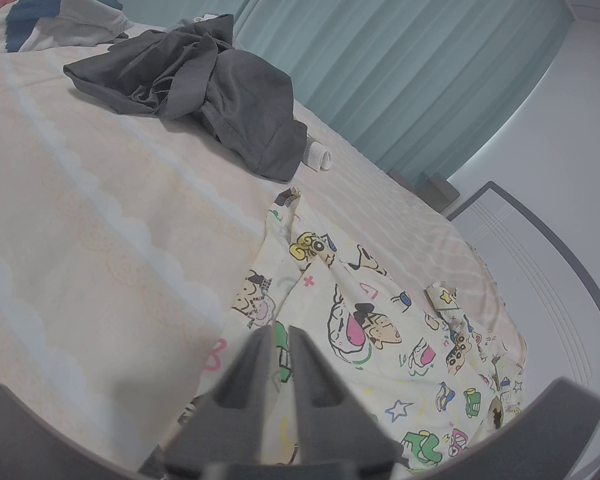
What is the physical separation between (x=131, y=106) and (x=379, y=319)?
323 millimetres

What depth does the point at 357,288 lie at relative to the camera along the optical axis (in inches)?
6.85

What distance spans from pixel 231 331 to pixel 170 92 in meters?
0.222

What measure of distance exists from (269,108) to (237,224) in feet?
0.488

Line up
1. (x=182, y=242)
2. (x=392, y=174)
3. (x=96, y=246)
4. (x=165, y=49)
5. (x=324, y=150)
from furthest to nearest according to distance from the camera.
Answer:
1. (x=392, y=174)
2. (x=324, y=150)
3. (x=165, y=49)
4. (x=182, y=242)
5. (x=96, y=246)

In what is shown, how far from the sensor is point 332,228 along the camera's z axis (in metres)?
0.220

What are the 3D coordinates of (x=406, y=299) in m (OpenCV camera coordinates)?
(0.120, 0.068, 0.215)

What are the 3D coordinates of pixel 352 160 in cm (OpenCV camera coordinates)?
(18.6, -27.0, 66.5)

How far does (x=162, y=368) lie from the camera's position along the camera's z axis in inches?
2.82

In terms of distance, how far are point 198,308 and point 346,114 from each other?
4.448 feet

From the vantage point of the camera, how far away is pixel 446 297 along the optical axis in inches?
11.56

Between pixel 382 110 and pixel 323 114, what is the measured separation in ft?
1.236

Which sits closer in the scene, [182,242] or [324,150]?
[182,242]

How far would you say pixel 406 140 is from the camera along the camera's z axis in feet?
3.936

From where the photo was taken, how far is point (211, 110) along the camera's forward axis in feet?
0.535

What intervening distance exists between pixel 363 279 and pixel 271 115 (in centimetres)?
20.8

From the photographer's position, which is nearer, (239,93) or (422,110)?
(239,93)

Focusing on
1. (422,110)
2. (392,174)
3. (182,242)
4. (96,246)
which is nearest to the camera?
(96,246)

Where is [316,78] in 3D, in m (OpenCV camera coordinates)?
(0.117, -0.947, 0.990)

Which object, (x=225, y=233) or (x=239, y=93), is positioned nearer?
(x=225, y=233)

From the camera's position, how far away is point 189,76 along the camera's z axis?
0.496ft

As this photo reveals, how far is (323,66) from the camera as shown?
93.7cm

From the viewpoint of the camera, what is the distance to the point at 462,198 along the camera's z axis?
3.627 feet
